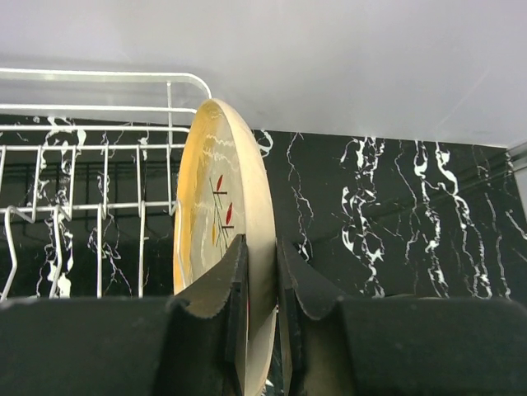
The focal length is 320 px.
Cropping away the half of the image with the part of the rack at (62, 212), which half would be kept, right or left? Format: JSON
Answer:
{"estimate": "right"}
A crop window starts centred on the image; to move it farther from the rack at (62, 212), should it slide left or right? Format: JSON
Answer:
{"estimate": "right"}
